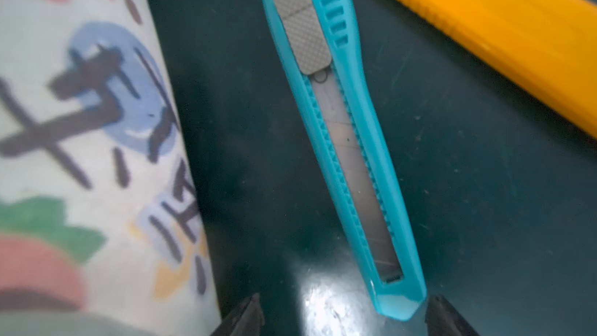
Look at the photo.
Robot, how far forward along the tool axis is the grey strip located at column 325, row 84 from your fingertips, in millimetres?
About 37 millimetres

